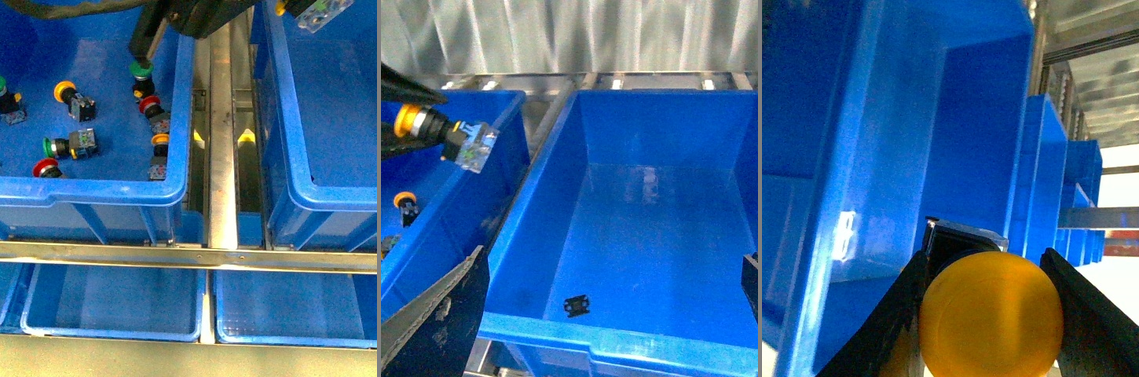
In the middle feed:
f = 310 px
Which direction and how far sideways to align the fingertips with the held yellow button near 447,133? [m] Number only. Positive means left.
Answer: 0.116
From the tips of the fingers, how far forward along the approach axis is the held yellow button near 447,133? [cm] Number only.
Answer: 15.2
